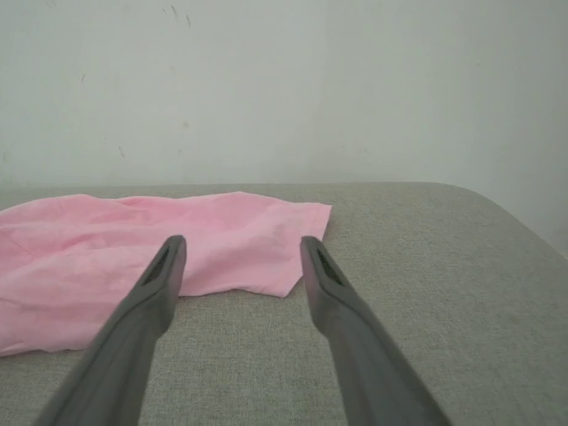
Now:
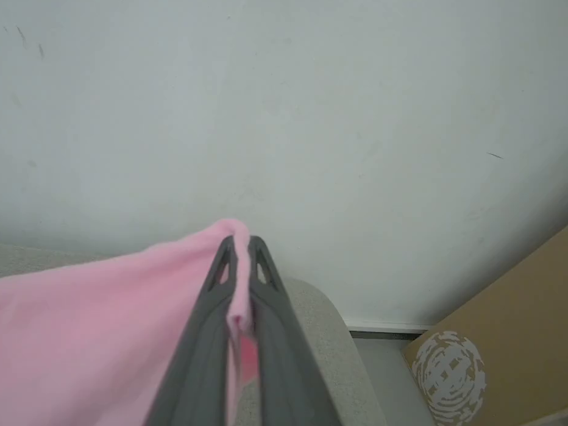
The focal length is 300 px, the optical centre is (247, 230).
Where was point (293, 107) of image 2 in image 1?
[390, 8]
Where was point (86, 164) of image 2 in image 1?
[220, 116]
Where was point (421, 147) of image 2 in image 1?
[536, 14]
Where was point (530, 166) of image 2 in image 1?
out of view
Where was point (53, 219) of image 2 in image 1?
[198, 175]
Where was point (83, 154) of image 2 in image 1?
[217, 107]
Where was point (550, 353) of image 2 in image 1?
out of view
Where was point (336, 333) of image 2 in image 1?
[490, 209]
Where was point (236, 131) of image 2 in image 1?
[340, 48]
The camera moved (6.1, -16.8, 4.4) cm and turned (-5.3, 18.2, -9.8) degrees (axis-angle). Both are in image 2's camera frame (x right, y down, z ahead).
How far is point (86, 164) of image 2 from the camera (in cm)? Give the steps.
In image 1: (220, 116)
Lens distortion: small
Corrected for the turn = (220, 116) rotated by (5.3, -18.2, 9.8) degrees = (140, 61)
Parallax in y = 61 - 164 = -103 px
Pixels from centre = 61 - 230 = -169 px
Depth = (focal length × move down - pixels from centre × move ahead) / parallax = (300 × (-16.8) - (-169) × 4.4) / (-103) = (-5040 - (-743.6)) / (-103) = -4296.4 / (-103) = 41.7 cm
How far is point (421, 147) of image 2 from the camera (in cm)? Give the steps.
In image 1: (536, 14)
Lens distortion: too large to triangulate
Estimated depth ≈ 46.7 cm
